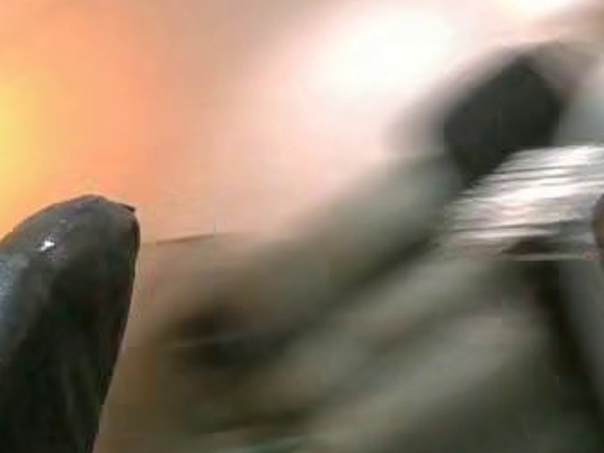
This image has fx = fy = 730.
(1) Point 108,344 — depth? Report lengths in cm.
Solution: approximately 8.8 cm
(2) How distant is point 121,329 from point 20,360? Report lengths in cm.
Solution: approximately 2.8 cm
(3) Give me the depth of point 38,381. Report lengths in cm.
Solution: approximately 6.9 cm
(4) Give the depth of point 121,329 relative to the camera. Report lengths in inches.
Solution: approximately 3.7 in
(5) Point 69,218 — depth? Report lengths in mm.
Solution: approximately 84 mm
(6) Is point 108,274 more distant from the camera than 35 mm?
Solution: yes
